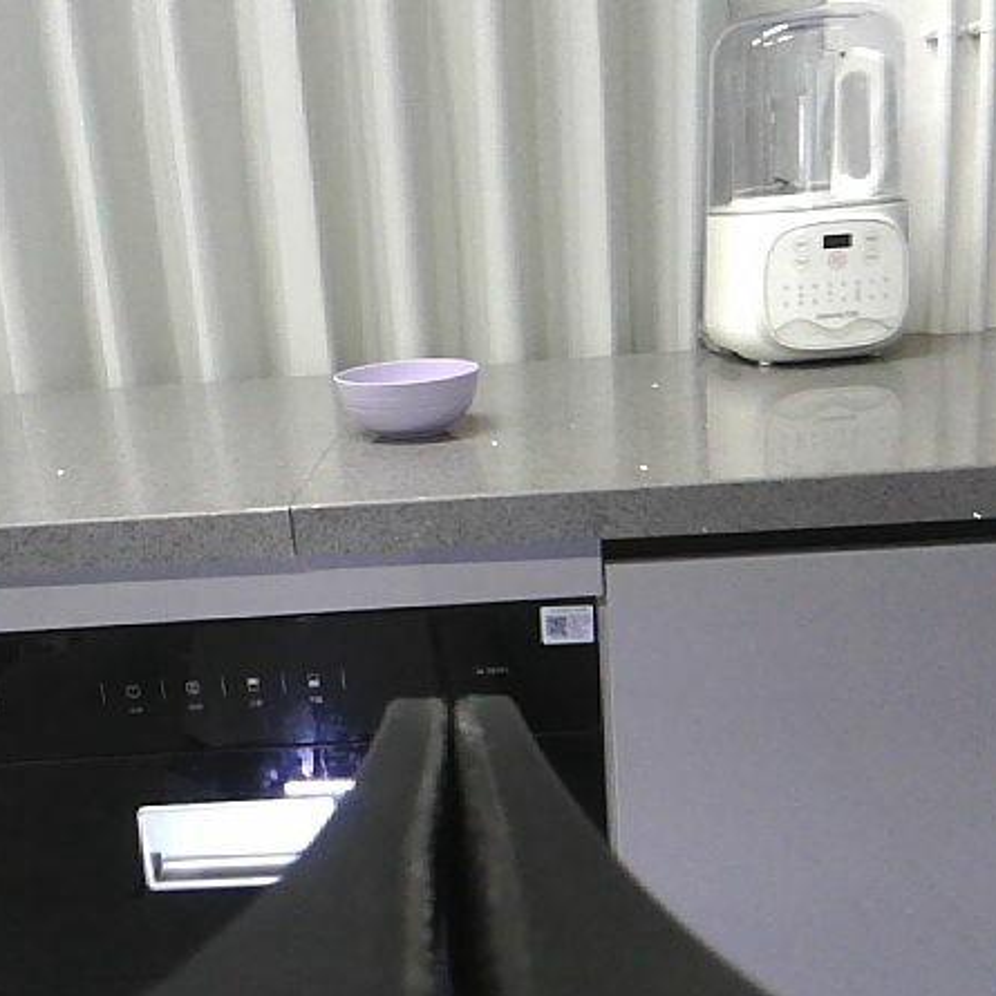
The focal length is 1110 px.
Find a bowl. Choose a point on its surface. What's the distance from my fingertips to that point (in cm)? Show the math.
Where the fingertips would meet: at (454, 779), depth ~ 12.0 cm
Bowl: at (417, 397), depth ~ 95.0 cm
Ahead = object depth - fingertip depth = 95.0 - 12.0 = 83.0 cm
Right of the fingertips ~ -3.1 cm
Down from the fingertips ~ -12.0 cm
Total distance = sqrt(ahead**2 + right**2 + down**2) = sqrt(83.0**2 + (-3.1)**2 + (-12.0)**2) = 83.9 cm
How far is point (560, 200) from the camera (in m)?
1.374
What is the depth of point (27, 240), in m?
1.407
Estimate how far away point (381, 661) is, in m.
0.848
